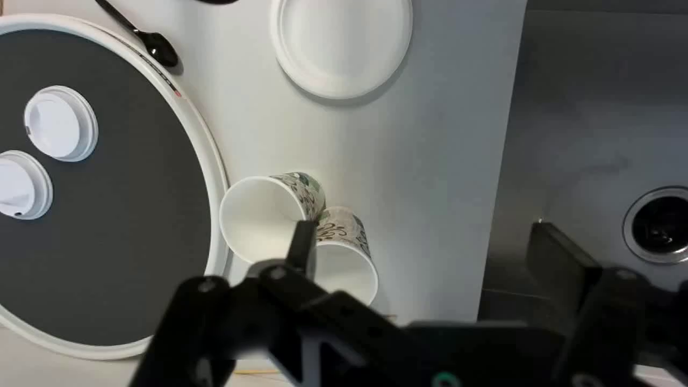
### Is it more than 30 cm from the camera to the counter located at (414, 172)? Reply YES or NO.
YES

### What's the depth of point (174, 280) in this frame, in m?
0.51 m

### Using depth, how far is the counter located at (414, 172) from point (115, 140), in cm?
36 cm

